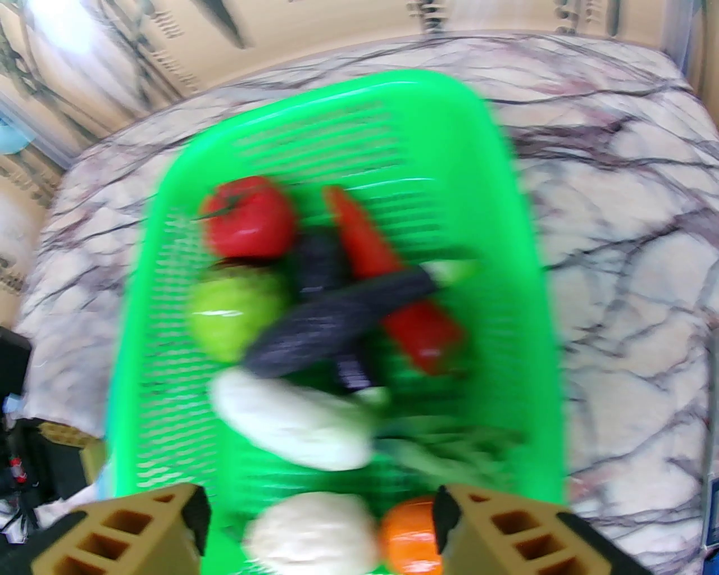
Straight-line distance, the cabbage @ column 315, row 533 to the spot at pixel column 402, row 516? 5.1 cm
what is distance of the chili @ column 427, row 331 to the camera 22.4 cm
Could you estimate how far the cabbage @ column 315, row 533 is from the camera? 17.8 cm
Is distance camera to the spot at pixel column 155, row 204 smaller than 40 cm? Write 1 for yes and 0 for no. 1
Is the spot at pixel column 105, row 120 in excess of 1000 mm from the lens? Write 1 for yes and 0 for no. 0
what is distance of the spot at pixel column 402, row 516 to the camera 18.4 cm
